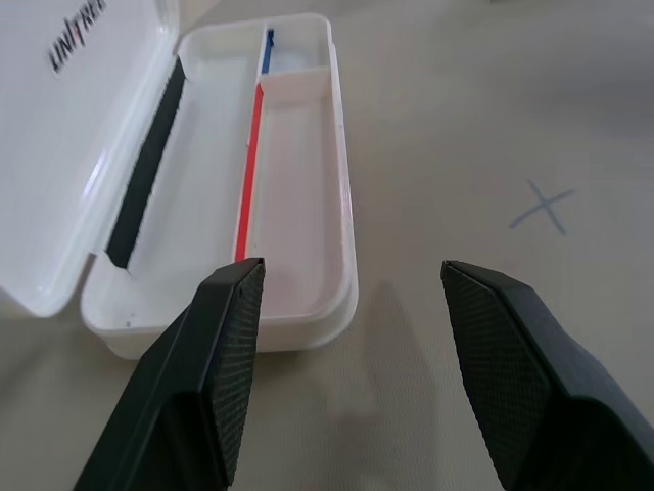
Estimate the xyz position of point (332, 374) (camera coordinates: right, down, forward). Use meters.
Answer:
(0.002, 0.038, 0.120)

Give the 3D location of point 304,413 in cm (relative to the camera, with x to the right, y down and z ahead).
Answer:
(-0.6, 4.6, 11.2)

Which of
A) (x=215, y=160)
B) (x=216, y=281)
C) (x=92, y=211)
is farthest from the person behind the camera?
(x=215, y=160)

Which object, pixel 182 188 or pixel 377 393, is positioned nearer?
pixel 377 393

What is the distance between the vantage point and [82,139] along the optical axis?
0.143 meters

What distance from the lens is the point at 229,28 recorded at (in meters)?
0.230

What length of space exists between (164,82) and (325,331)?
0.519 feet

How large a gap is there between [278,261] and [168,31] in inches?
6.29

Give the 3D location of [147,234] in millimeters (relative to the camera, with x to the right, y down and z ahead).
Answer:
(-69, -5, 156)

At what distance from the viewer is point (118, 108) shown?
16.8 centimetres

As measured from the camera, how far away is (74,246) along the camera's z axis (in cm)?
12.8

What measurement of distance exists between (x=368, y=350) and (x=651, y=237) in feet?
0.342

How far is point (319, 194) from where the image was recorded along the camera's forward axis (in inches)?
6.27

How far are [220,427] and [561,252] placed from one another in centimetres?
12.4

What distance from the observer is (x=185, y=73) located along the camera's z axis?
22.1 cm

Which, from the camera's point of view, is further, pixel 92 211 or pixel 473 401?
pixel 92 211

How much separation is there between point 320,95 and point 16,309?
0.153 meters

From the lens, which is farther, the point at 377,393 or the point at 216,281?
the point at 377,393

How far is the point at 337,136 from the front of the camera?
158 mm

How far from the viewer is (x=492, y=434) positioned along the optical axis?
83 millimetres

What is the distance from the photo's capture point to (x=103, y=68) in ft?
0.521

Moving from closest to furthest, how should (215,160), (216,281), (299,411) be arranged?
1. (216,281)
2. (299,411)
3. (215,160)

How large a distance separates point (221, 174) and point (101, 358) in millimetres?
85
